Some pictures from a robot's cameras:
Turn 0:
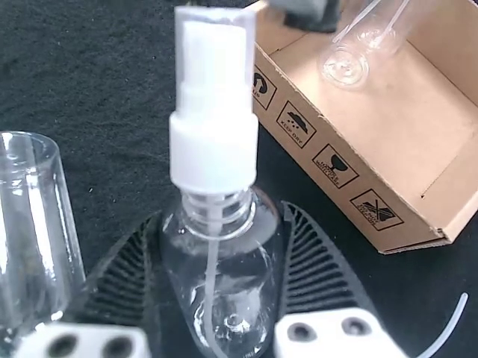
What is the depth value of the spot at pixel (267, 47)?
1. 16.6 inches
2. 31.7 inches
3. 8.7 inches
3. 8.7 inches
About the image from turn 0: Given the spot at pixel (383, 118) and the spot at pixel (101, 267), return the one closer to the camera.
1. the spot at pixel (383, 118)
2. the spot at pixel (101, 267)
2. the spot at pixel (101, 267)
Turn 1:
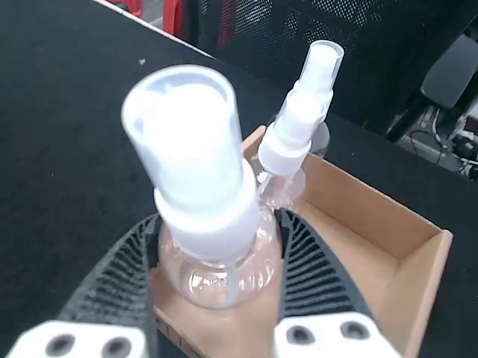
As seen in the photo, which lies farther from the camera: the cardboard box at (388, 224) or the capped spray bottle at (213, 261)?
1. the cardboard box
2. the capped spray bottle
1. the cardboard box
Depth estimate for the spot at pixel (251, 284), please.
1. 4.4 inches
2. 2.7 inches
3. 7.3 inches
1. 4.4 inches
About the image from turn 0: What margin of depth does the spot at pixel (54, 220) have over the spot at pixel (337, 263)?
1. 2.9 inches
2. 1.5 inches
1. 2.9 inches
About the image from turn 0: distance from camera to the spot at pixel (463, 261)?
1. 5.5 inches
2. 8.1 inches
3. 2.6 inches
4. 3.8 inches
2. 8.1 inches
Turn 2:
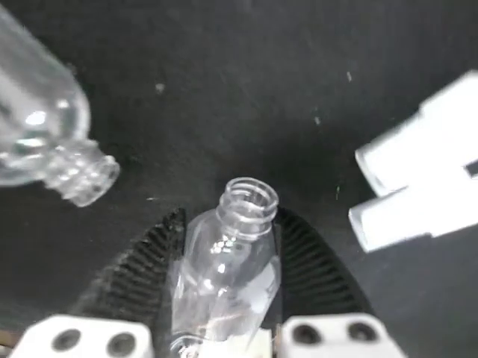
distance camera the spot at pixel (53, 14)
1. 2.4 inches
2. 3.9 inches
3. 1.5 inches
2. 3.9 inches
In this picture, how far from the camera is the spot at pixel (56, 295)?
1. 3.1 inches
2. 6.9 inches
2. 6.9 inches
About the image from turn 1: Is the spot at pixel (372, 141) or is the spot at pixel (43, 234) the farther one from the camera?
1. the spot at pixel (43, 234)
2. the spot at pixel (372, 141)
2. the spot at pixel (372, 141)
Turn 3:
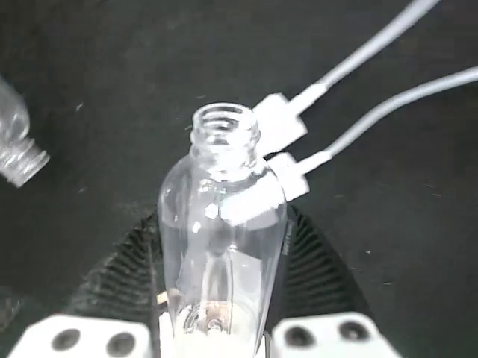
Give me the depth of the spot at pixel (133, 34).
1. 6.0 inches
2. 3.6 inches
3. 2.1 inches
1. 6.0 inches
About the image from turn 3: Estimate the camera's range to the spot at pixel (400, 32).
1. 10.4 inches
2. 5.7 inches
2. 5.7 inches
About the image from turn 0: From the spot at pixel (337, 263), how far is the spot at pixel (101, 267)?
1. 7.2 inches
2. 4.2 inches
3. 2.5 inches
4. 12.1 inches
3. 2.5 inches
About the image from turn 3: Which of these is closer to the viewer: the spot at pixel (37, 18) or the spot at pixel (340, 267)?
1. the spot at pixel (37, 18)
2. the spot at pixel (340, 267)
2. the spot at pixel (340, 267)
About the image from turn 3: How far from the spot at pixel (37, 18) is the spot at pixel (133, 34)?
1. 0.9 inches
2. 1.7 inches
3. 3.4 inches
2. 1.7 inches
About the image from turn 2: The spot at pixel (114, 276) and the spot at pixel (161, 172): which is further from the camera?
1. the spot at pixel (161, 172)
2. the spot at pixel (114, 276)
1. the spot at pixel (161, 172)
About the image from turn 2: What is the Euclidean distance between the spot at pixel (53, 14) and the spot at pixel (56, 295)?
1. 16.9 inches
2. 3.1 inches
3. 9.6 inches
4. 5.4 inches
4. 5.4 inches
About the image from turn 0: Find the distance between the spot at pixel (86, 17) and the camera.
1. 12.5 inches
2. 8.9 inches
2. 8.9 inches
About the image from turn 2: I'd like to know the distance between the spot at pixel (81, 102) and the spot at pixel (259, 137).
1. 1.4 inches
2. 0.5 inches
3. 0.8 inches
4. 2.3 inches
4. 2.3 inches
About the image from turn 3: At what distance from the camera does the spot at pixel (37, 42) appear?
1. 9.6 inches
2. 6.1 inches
2. 6.1 inches
